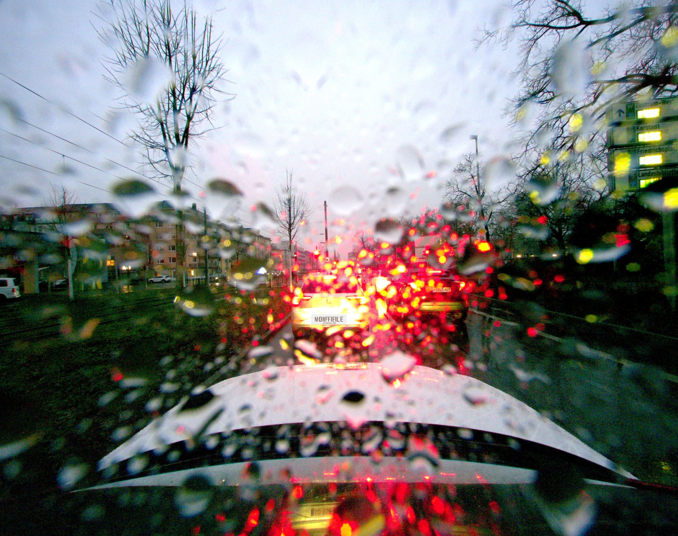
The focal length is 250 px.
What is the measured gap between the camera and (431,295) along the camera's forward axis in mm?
6631

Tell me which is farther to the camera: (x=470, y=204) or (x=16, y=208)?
(x=16, y=208)

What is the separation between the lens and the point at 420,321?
22.0 feet

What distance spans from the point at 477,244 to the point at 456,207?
425cm

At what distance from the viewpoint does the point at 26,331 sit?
6.91m

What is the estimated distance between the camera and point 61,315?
977cm

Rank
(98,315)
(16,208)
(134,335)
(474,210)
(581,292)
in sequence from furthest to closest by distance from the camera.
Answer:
(16,208) → (474,210) → (98,315) → (581,292) → (134,335)

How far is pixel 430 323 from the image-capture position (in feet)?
21.6

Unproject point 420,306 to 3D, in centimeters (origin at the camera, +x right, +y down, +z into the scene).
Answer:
(203, 103, 672)

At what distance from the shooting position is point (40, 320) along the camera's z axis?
8725mm

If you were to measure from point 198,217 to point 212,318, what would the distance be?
70246mm

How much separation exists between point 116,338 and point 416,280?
7326 millimetres

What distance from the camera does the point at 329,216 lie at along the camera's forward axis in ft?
103

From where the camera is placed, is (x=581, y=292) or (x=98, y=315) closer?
(x=581, y=292)

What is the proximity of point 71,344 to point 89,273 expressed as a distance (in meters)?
39.7

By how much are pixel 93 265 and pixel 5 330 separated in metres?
36.1

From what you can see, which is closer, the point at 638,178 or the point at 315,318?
the point at 315,318

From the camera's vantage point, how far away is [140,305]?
1199cm

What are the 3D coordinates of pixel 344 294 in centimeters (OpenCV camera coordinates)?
(2, 58, 531)

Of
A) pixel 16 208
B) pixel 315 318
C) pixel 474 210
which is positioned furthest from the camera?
pixel 16 208

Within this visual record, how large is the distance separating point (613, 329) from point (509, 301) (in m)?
3.94

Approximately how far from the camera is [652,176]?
20.5 ft

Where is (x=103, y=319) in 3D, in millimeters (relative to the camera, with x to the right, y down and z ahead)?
(-7966, 1718, 8412)
